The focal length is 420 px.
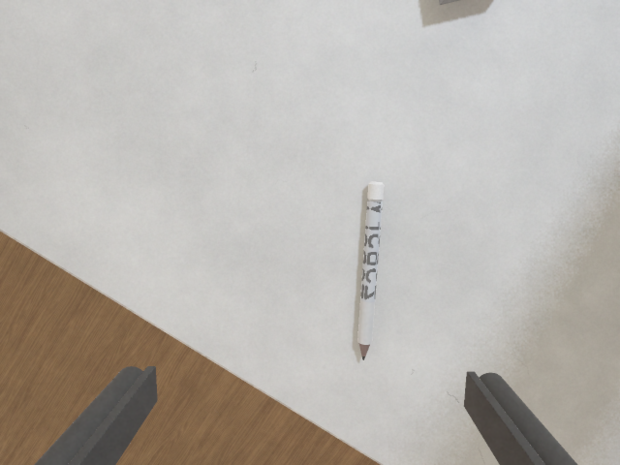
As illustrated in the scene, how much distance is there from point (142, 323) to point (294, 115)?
0.873 m

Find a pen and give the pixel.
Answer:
[370,265]

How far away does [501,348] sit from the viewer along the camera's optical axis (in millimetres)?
213

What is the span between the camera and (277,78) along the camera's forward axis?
0.624 feet

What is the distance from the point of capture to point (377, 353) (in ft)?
0.697

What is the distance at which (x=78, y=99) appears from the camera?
19.1 centimetres

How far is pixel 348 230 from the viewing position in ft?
0.663

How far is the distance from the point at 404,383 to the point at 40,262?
3.114 ft

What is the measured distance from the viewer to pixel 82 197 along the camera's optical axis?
198mm

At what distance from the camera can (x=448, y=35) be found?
188 millimetres

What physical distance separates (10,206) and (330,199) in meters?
0.153

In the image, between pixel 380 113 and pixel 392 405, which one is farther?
pixel 392 405

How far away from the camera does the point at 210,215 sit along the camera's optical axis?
0.657ft

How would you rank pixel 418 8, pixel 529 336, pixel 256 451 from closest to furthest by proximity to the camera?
pixel 418 8, pixel 529 336, pixel 256 451

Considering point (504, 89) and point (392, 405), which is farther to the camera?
point (392, 405)

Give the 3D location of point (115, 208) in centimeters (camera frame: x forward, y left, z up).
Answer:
(19.9, 9.3, 1.1)

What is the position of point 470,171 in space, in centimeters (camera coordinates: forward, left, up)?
(19.8, -7.6, 2.9)

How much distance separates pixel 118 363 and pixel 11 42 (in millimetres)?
913
